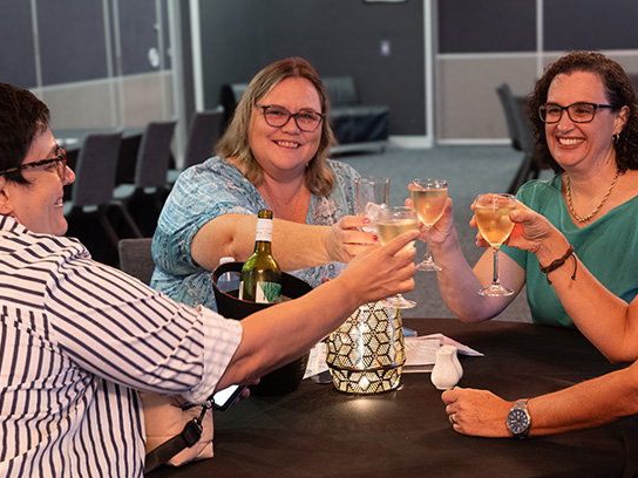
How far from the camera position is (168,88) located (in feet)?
35.5

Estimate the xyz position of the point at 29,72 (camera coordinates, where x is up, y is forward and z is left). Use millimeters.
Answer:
(1361, 7647, 2350)

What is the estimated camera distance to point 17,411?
136cm

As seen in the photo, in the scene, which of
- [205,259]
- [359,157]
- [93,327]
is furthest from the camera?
[359,157]

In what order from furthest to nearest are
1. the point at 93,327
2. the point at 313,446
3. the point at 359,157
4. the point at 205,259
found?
the point at 359,157 > the point at 205,259 > the point at 313,446 > the point at 93,327

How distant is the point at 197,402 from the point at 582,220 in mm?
1440

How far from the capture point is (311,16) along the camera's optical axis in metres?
12.8

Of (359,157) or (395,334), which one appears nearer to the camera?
(395,334)

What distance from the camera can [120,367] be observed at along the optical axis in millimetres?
1378

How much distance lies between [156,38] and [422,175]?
3.36 m

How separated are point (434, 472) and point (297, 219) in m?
1.33

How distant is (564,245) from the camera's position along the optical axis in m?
2.05

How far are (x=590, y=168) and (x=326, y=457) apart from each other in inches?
53.3

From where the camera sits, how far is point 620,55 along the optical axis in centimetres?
1199

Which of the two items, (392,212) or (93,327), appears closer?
(93,327)

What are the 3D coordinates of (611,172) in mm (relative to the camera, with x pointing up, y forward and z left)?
(189, 2572, -832)

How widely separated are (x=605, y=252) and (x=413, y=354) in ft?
2.45

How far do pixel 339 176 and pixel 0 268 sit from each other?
5.30 ft

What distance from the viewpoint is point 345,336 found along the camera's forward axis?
1.83 meters

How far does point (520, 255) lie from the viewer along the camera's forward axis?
253 cm

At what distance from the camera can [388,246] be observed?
1605 mm

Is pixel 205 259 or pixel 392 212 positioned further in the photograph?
pixel 205 259

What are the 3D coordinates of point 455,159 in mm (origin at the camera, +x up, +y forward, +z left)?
(991, 11425, -1709)
